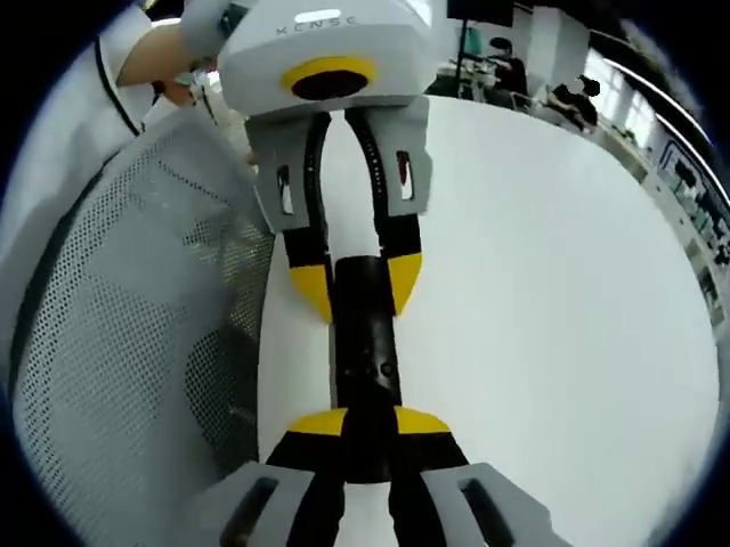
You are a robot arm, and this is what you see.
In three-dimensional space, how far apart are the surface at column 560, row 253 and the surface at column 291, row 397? 29.4 centimetres.
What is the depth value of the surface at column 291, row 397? 15.0 centimetres.
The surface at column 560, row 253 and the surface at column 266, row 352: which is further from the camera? The surface at column 560, row 253.
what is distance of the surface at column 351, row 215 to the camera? 23.2 centimetres.
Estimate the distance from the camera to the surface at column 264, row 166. 11.2 centimetres.
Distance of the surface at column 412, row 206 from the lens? 13.1 centimetres.
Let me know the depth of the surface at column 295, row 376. 15.7 centimetres.
